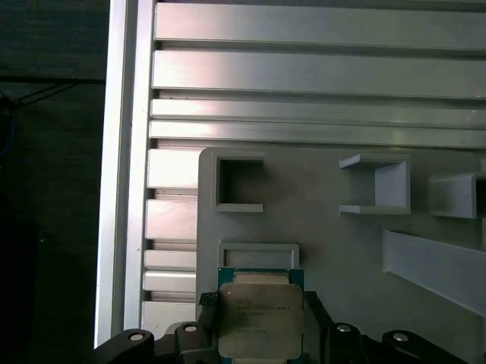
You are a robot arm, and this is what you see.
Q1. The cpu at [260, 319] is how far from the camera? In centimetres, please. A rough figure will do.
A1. 15 cm

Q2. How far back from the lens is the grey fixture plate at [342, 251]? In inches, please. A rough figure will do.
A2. 9 in

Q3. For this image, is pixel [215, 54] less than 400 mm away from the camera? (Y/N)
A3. Y

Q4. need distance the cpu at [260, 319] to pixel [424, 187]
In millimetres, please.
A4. 165 mm

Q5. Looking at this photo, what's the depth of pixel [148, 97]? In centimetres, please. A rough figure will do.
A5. 24 cm

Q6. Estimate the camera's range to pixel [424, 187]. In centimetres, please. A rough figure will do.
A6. 23 cm

